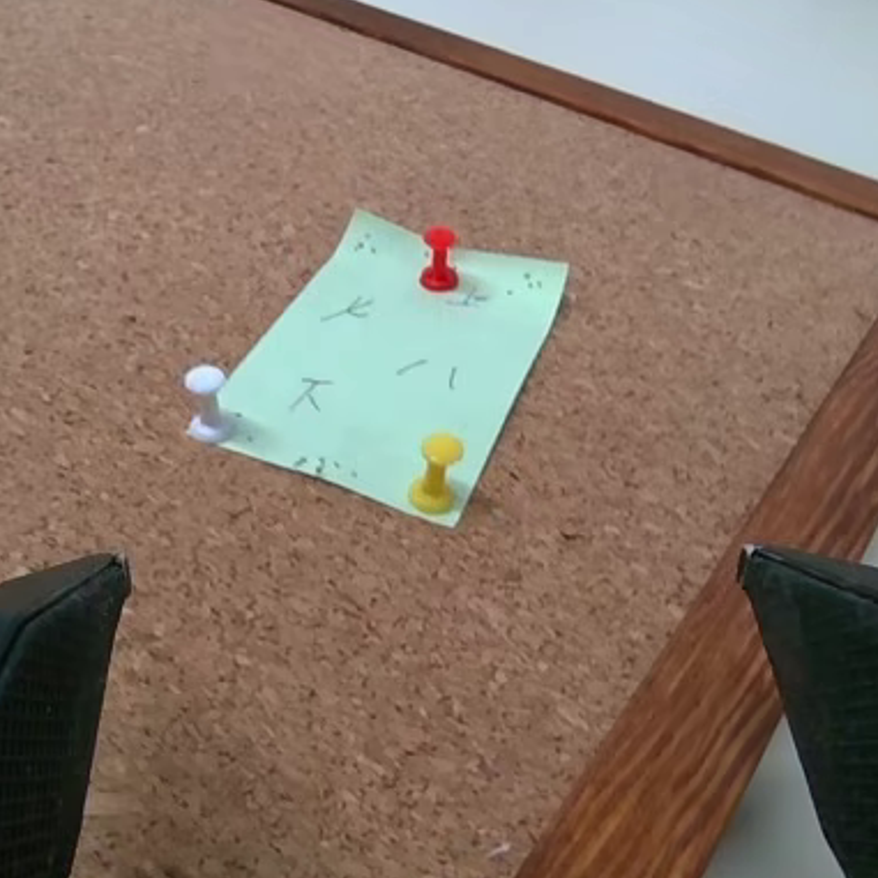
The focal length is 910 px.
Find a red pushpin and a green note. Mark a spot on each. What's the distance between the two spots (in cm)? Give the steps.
Red pushpin: pixel (436, 256), depth ≈ 19.2 cm
Green note: pixel (395, 365), depth ≈ 17.4 cm
Offset in the image plane ≈ 2.7 cm
Depth offset = 19.2 - 17.4 = 1.8 cm
Total distance = √(offset in the image plane² + depth offset²) = √(2.7² + 1.8²) = 3.2 cm
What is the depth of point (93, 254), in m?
0.195
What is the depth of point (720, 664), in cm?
13.0
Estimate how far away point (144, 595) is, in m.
0.135
